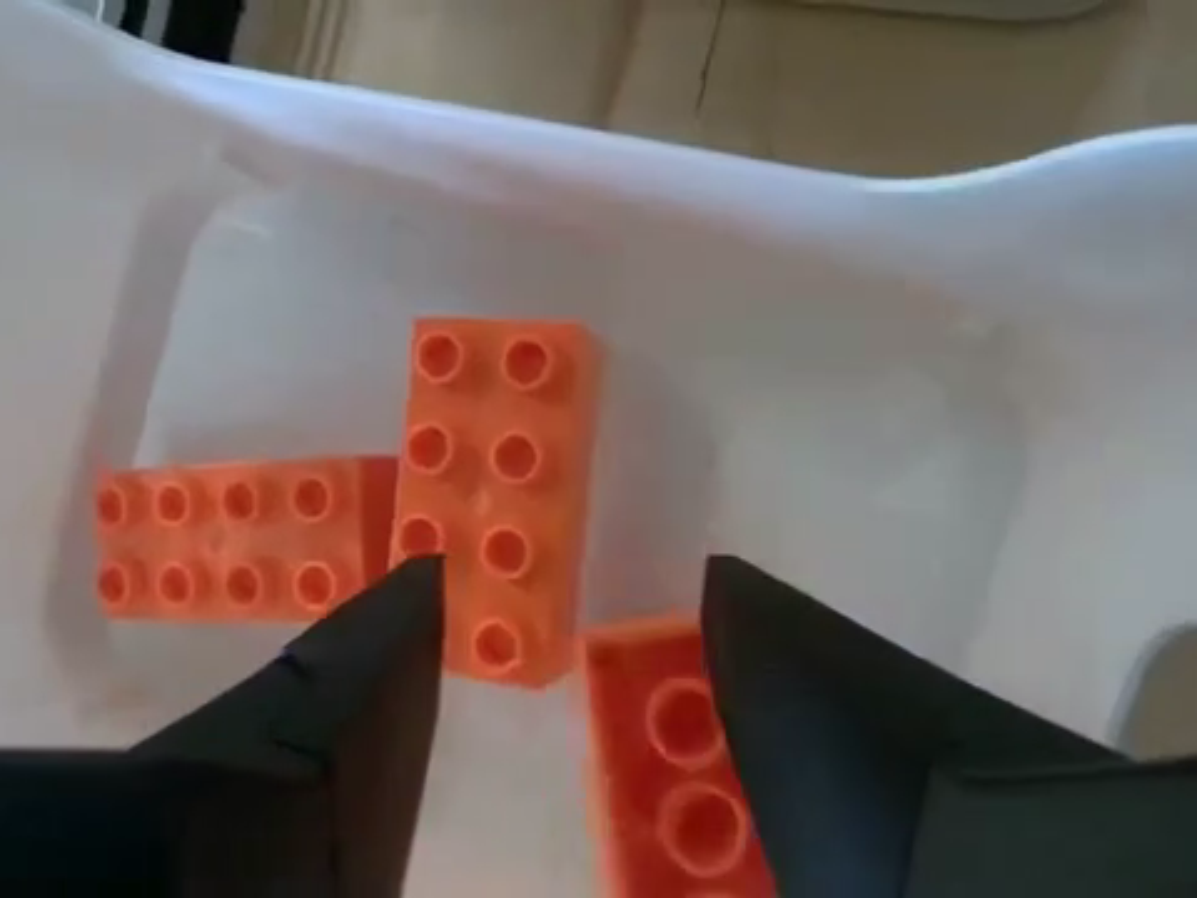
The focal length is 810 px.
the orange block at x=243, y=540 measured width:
1 inch
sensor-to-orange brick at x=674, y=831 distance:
5 inches
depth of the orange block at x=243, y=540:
6 inches
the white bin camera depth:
5 inches
